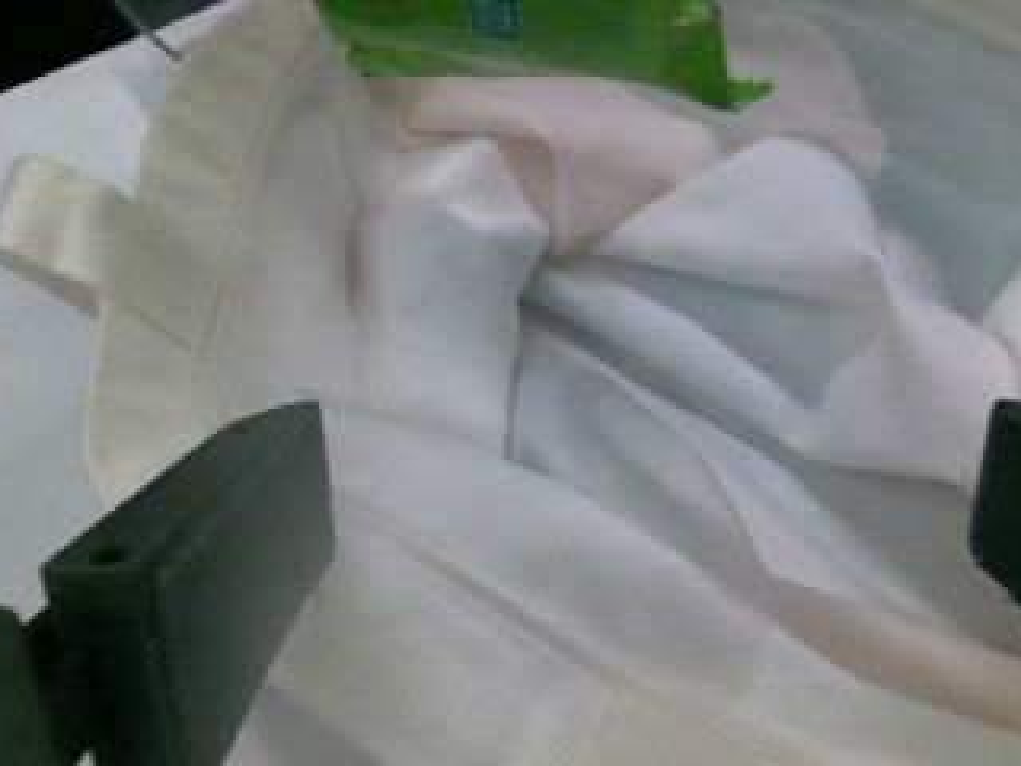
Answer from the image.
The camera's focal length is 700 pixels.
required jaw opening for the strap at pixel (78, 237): 3 centimetres
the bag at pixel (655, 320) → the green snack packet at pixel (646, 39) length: 10 centimetres
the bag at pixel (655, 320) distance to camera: 22 centimetres
